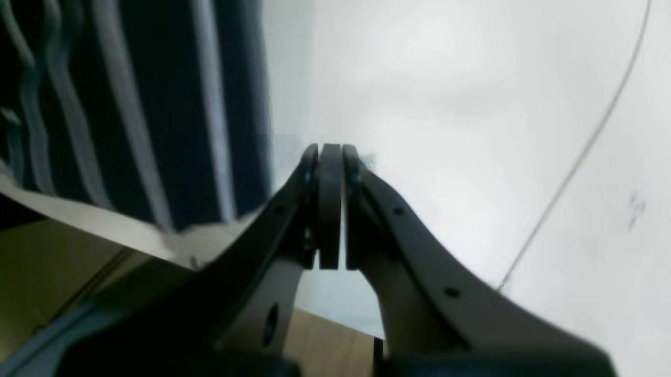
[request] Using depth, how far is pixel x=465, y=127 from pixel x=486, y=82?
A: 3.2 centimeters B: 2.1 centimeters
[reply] B: 2.1 centimeters
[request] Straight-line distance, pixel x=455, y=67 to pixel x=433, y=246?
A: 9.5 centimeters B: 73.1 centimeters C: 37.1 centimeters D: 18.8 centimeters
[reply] A: 9.5 centimeters
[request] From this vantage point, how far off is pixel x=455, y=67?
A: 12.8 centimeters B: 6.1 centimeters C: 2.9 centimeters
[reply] A: 12.8 centimeters
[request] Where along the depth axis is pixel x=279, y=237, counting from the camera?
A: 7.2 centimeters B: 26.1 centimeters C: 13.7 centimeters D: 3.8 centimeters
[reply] A: 7.2 centimeters
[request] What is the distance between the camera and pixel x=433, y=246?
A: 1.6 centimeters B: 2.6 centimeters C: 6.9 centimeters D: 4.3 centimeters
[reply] C: 6.9 centimeters
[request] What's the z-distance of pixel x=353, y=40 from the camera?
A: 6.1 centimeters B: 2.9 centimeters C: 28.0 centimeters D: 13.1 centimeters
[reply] D: 13.1 centimeters
